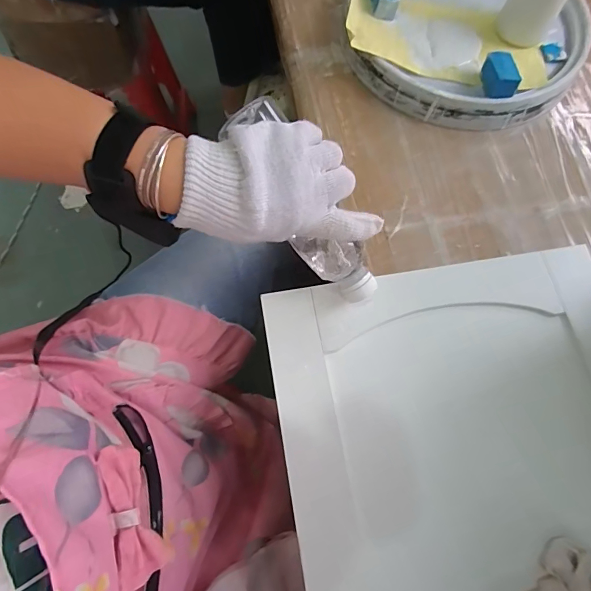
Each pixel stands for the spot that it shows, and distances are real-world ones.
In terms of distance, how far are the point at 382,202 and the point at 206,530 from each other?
0.39 m

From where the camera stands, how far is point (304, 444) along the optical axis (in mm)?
344

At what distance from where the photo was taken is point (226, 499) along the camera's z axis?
1.490 feet

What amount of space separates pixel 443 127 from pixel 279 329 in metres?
0.31

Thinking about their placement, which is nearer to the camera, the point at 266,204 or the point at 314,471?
the point at 266,204

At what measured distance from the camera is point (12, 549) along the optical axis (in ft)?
0.66

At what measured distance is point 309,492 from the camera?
1.085 feet

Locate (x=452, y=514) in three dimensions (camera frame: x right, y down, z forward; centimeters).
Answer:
(13.0, 18.1, 32.5)

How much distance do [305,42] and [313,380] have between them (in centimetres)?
42.5

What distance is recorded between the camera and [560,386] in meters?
0.37

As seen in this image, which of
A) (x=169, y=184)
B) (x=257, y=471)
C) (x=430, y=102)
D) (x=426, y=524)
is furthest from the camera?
(x=257, y=471)

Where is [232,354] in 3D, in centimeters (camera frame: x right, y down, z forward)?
(-7.9, 7.5, 49.4)

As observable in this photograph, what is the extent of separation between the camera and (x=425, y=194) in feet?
1.43

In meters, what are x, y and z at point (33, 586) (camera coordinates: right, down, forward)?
(-0.134, 0.149, 0.201)

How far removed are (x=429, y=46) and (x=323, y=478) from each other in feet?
1.63

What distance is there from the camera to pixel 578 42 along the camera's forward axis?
1.541 ft

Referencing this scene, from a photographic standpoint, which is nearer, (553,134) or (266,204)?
(266,204)

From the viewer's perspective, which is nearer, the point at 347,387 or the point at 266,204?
the point at 266,204

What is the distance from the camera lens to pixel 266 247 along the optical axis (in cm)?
48.2

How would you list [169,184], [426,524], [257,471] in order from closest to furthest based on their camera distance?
[169,184]
[426,524]
[257,471]

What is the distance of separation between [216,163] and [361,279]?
0.16 metres

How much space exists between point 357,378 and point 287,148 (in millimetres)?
212

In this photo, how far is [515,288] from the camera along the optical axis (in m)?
0.39
